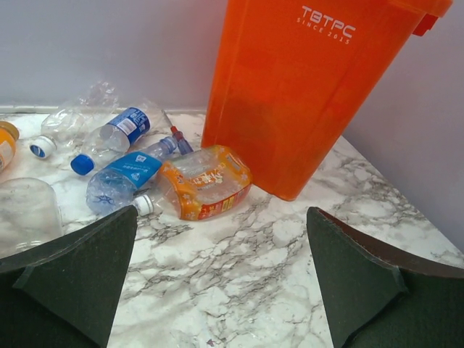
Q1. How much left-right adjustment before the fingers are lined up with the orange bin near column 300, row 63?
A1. Right by 103 mm

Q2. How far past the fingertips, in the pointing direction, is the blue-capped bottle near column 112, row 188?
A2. 178 mm

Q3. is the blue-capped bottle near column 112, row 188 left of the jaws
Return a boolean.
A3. True

